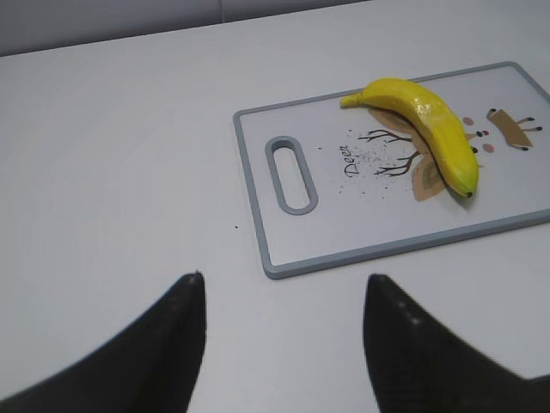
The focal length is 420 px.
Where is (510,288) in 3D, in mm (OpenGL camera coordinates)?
(195, -79, -357)

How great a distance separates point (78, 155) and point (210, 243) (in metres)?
0.205

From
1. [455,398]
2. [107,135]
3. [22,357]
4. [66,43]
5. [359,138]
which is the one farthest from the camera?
[66,43]

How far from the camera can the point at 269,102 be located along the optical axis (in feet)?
1.722

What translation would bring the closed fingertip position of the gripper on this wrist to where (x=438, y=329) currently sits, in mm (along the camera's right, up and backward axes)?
(31, 4, 32)

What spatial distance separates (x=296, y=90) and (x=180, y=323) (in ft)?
1.550

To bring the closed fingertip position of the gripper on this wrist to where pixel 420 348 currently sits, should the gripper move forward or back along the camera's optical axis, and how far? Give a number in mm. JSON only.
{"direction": "back", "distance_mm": 39}

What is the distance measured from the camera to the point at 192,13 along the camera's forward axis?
66.0cm

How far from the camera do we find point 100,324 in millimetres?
357

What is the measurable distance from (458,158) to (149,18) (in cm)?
50.4

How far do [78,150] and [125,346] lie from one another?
0.464 m

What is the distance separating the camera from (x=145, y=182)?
0.454m

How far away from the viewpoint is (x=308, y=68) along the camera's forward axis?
1.846ft

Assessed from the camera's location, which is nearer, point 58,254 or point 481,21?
point 58,254

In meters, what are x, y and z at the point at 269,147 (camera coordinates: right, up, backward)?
(-0.009, 0.052, -0.467)

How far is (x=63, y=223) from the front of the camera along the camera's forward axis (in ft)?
1.398

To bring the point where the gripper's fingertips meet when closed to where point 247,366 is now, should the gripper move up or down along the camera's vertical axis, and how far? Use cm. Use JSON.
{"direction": "down", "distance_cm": 10.2}

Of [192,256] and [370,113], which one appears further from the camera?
[370,113]

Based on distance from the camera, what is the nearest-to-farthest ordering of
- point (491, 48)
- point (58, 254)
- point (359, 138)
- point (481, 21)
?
1. point (58, 254)
2. point (359, 138)
3. point (491, 48)
4. point (481, 21)

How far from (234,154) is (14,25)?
419 millimetres

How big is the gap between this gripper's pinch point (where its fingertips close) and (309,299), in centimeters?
24.8

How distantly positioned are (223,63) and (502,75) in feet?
1.167

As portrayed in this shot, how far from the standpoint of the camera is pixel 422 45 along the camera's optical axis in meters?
0.579

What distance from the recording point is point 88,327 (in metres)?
0.357

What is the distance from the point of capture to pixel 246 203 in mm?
428

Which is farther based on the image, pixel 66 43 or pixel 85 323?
pixel 66 43

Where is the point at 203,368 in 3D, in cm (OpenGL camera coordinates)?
(-5.8, -13.6, -33.0)
